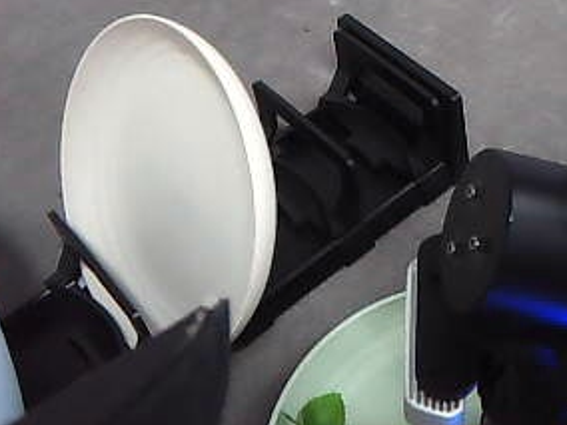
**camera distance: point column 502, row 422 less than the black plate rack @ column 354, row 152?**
Yes

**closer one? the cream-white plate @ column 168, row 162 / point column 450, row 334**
Point column 450, row 334 is nearer.

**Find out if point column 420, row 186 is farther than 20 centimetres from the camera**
Yes

